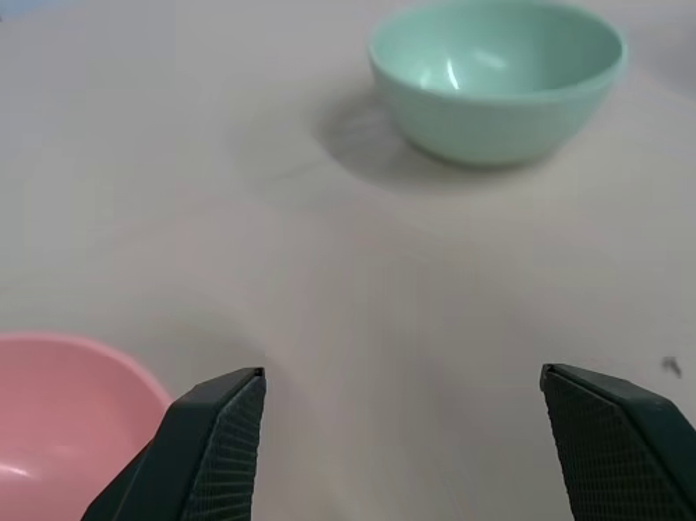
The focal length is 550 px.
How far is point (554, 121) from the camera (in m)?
0.263
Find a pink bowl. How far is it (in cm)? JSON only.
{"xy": [13, 479], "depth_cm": 19.0}
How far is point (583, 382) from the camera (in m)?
0.088
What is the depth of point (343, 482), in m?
0.189
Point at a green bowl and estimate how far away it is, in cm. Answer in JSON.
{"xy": [498, 75], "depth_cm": 33.7}
